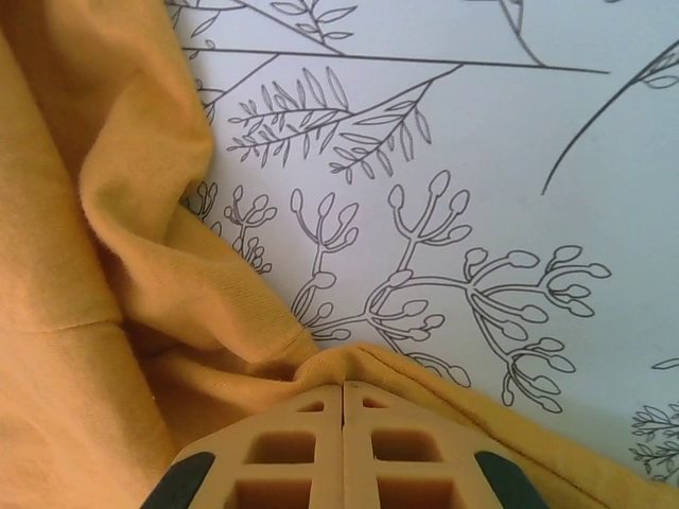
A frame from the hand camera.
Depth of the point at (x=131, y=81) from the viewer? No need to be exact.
10 cm
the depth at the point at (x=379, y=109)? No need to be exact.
9 cm
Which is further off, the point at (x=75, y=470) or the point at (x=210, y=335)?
The point at (x=75, y=470)
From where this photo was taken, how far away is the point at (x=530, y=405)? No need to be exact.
9 cm
